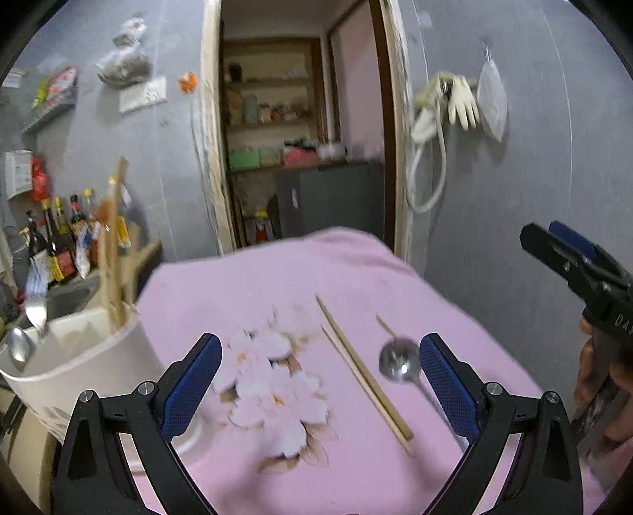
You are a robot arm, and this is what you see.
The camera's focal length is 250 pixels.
Operator: depth from camera for point (351, 236)
A. 48.9 centimetres
B. 96.6 centimetres
Robot: A
Operator: how far between point (242, 290) and point (351, 236)
A. 23.9 centimetres
B. 37.0 centimetres
Robot: A
Operator: From the camera, how far is point (297, 334)?
A. 28.3 centimetres
B. 15.5 centimetres
C. 51.7 centimetres
D. 94.4 centimetres
Robot: A
Operator: Depth check: which is nearer the camera, point (500, 278) or point (457, 238)?
A. point (457, 238)
B. point (500, 278)
Robot: B
Operator: Compared with point (403, 242), is point (402, 386) farther from the camera?
A. Yes
B. No
Robot: B
Operator: Please tell me the depth of point (242, 290) as seen from the camera.
A. 37.6 centimetres
B. 23.1 centimetres
C. 14.2 centimetres
D. 61.2 centimetres
Robot: A
Operator: Using depth, how far is point (457, 238) from point (500, 278)?
A. 40.4 centimetres
B. 24.5 centimetres
C. 9.0 centimetres
D. 14.9 centimetres
Robot: B
